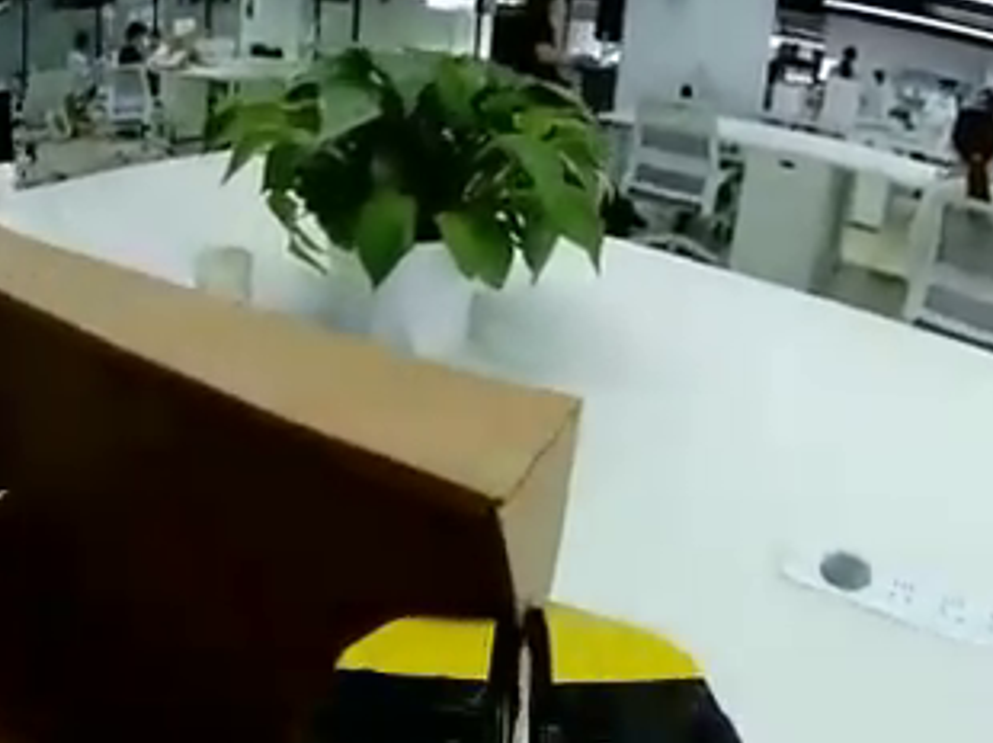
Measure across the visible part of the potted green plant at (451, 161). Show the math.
True size: about 29.3 cm
Opposite edges: (295, 254), (568, 93)
Size in the image = sqrt((568 - 295)^2 + (254 - 93)^2) = 317 px
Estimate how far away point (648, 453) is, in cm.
53.7
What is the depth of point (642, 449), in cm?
54.0
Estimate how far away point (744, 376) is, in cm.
68.2
